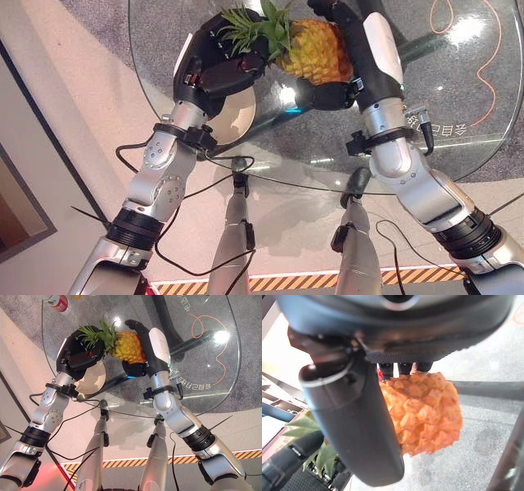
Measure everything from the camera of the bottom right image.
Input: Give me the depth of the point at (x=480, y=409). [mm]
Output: That's 519 millimetres.
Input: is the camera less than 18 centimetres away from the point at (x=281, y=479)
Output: Yes.
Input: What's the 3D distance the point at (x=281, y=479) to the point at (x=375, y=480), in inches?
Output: My estimate is 3.9 inches.
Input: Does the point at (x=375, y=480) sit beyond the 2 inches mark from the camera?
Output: Yes.
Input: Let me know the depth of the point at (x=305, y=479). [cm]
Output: The depth is 14.6 centimetres.
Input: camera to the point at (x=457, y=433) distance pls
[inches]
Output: Estimated at 4.1 inches.
